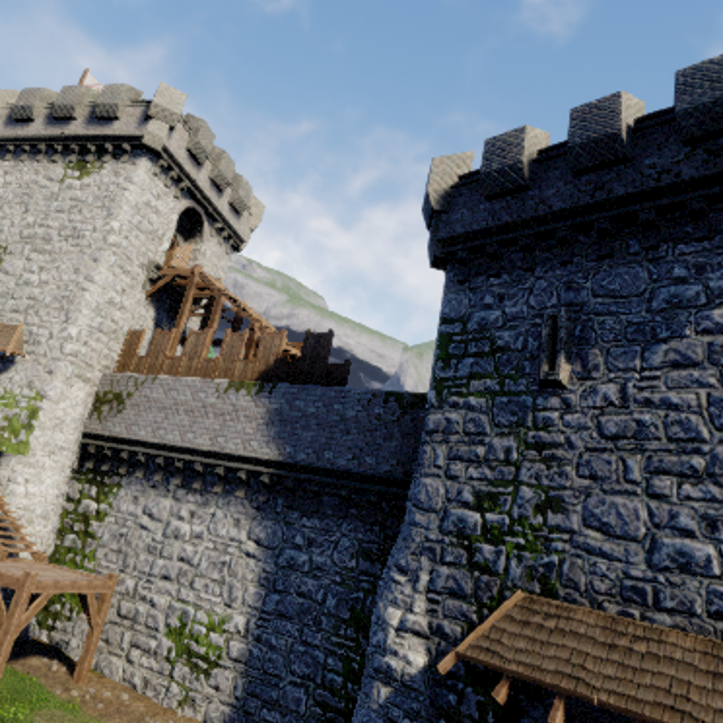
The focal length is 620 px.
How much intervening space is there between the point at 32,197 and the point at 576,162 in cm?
2474

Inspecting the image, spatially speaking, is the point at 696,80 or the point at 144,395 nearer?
the point at 696,80

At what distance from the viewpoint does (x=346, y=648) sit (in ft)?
60.5

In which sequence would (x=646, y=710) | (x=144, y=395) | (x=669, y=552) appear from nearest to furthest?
(x=646, y=710), (x=669, y=552), (x=144, y=395)

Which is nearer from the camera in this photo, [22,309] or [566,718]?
[566,718]

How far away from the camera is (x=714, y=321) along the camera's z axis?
1249 centimetres

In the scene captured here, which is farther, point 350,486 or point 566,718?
point 350,486

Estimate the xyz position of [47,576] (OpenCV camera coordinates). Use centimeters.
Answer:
(-936, 617, 1942)

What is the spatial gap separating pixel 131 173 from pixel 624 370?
22.6m

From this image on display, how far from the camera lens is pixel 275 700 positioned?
19.0 meters

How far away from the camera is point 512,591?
1384 cm

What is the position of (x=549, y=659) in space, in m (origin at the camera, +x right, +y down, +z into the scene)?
(3.30, 5.14, 12.28)

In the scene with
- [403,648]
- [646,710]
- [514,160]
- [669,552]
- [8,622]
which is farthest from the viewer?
[8,622]

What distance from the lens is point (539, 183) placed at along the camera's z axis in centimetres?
1585

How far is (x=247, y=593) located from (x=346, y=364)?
7657mm

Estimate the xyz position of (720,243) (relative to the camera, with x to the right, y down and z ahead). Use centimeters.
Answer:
(732, -249, 1281)

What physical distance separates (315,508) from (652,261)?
11995 mm

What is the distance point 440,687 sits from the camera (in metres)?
14.4

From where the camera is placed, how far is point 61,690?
19693 millimetres

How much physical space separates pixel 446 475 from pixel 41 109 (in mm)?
27125

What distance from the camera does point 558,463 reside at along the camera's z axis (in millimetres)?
13904

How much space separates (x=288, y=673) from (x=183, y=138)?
22650 mm

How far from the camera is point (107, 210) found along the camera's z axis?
26458 millimetres
